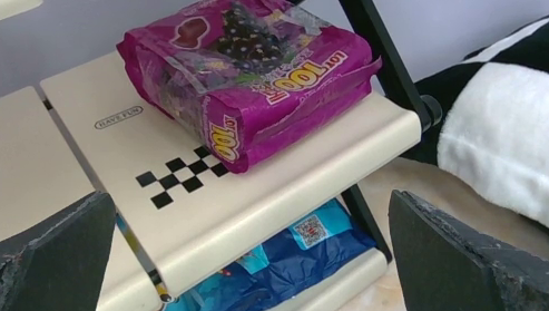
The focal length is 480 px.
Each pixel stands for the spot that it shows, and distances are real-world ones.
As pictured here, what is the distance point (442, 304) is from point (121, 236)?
0.244 metres

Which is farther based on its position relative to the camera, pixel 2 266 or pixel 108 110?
pixel 108 110

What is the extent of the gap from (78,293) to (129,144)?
0.264 m

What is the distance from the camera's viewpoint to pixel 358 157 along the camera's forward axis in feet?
1.176

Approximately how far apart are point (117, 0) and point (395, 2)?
1.157 feet

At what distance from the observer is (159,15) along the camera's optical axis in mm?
545

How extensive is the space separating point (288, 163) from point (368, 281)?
234 millimetres

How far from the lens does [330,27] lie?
37.9 cm

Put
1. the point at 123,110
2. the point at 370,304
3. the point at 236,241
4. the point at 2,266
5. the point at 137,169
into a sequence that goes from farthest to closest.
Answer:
the point at 370,304 → the point at 123,110 → the point at 137,169 → the point at 236,241 → the point at 2,266

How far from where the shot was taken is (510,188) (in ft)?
1.637

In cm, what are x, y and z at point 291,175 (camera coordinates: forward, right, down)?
(34.2, 1.1, 1.4)

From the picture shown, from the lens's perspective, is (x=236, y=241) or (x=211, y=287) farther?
(x=211, y=287)

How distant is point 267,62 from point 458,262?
0.268 meters

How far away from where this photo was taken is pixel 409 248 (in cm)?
13.4

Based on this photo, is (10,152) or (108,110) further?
(108,110)

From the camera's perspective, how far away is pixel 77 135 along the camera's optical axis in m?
0.378

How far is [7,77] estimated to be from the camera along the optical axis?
1.798ft

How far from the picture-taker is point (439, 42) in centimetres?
70.1

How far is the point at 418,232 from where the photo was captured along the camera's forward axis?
127mm

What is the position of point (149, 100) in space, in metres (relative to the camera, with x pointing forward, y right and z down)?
(0.402, -0.106, -0.046)

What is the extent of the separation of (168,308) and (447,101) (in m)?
0.362

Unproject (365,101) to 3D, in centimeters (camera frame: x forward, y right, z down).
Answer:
(39.7, 7.4, -4.4)

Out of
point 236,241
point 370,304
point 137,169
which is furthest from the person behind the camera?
point 370,304
